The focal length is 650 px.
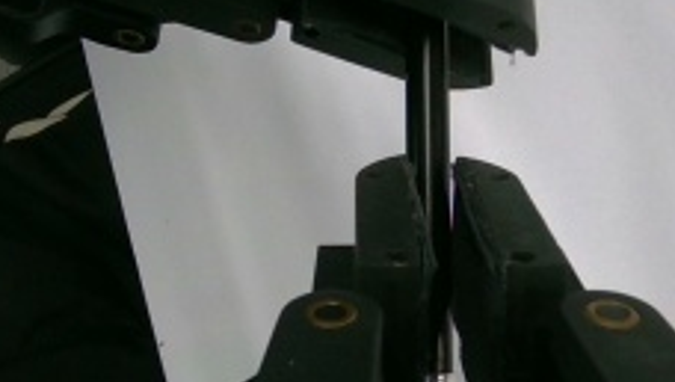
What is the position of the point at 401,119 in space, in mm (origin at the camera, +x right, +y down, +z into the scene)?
(22, -24, 218)

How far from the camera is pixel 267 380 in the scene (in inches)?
2.40

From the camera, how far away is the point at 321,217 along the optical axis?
22.1 centimetres

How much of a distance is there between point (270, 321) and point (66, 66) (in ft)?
1.06

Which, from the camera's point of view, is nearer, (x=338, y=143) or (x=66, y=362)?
(x=338, y=143)

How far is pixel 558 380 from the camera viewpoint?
0.231ft

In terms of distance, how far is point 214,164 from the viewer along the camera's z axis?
9.25 inches

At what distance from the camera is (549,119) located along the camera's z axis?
204 millimetres

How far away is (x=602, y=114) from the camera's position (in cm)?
19.9

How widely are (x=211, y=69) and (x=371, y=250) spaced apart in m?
0.18

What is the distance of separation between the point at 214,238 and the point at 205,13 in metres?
0.13

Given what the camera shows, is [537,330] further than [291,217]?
No

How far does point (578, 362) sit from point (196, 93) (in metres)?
0.20

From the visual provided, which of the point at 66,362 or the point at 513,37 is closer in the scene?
the point at 513,37

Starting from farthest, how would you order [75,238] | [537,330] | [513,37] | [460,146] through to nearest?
[75,238] → [460,146] → [513,37] → [537,330]

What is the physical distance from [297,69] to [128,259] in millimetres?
153

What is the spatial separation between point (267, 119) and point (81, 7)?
0.13 m

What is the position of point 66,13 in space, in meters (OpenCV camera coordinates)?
(-0.044, -0.029, 0.107)

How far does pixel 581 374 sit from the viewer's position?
0.207ft

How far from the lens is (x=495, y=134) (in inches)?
8.19

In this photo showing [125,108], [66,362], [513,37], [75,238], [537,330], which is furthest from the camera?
[75,238]

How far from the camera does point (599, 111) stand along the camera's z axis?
0.20 m

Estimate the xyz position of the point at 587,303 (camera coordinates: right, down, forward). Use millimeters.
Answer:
(28, 13, 71)
